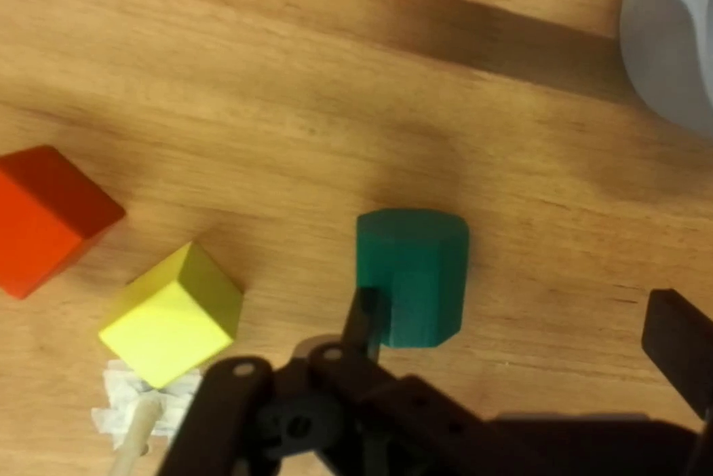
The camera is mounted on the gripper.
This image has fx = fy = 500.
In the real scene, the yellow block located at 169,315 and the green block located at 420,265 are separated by 0.083 m, point to point.
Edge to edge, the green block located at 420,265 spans 0.038 m.
